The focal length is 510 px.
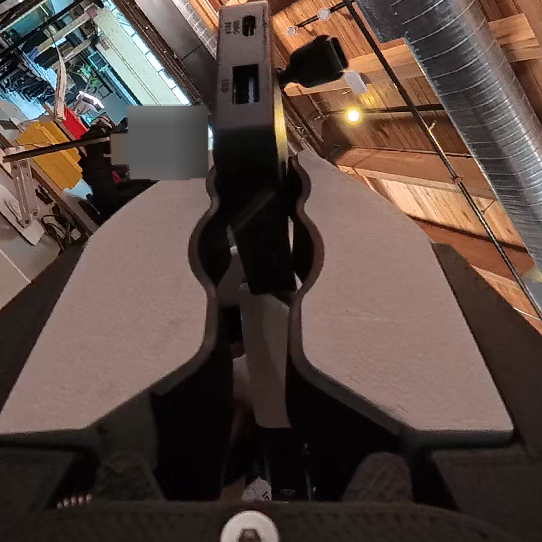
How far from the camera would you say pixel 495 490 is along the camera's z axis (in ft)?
0.207

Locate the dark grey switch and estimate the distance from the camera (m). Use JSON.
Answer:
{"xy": [242, 84], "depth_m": 0.115}

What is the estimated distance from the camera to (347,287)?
0.284 feet

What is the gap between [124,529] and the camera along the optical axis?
0.056m

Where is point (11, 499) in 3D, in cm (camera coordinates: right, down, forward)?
(-2.9, 2.4, 6.2)

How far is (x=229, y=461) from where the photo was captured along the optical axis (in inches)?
8.02

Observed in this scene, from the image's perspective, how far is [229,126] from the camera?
0.108 meters

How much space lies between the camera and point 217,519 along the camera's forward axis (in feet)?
0.186

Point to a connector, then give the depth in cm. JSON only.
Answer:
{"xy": [318, 56], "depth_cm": 11.7}

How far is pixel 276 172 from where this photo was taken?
0.368 ft

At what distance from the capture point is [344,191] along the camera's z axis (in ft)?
0.353
